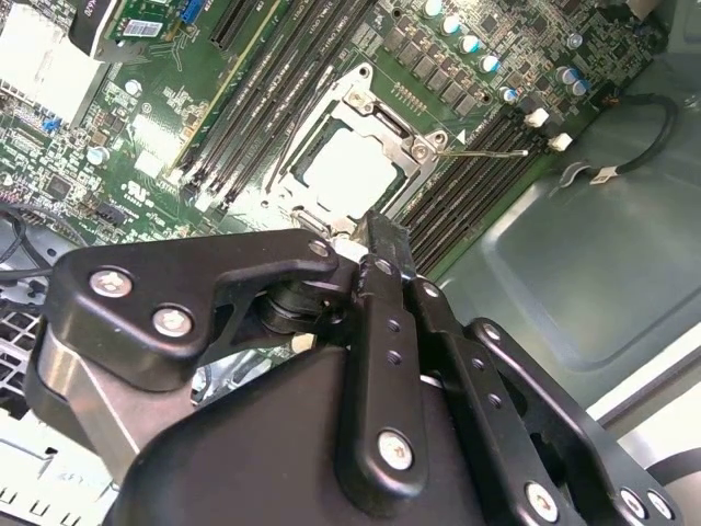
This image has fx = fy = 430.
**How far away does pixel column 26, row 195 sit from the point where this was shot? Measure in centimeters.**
~25.8 centimeters

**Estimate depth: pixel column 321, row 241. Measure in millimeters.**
~118 millimeters

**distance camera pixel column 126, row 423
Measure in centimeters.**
~6.2 centimeters

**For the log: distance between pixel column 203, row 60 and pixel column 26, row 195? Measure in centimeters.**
~13.8 centimeters

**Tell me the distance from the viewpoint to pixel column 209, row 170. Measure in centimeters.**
~25.1 centimeters

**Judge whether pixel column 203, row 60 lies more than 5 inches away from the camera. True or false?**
true

